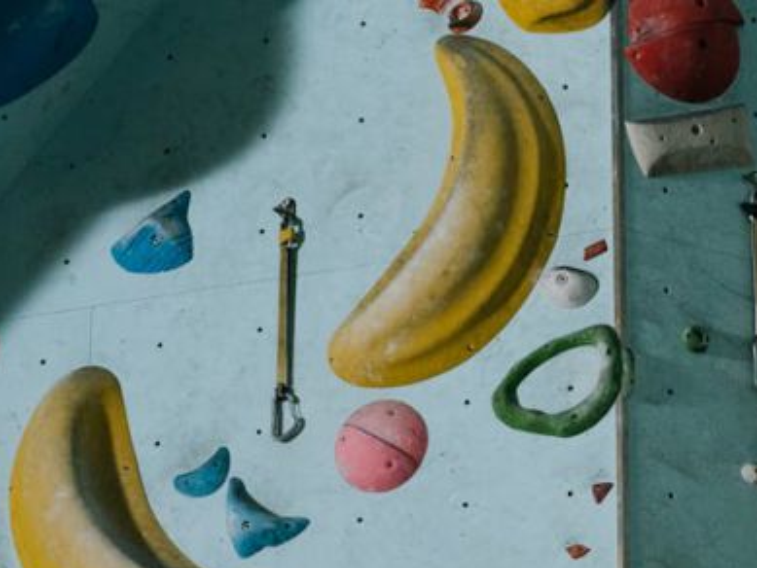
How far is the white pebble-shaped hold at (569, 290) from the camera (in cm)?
698.8
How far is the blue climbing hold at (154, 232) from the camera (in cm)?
751.6
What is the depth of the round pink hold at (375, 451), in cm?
710.2
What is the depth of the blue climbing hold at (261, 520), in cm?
722.7
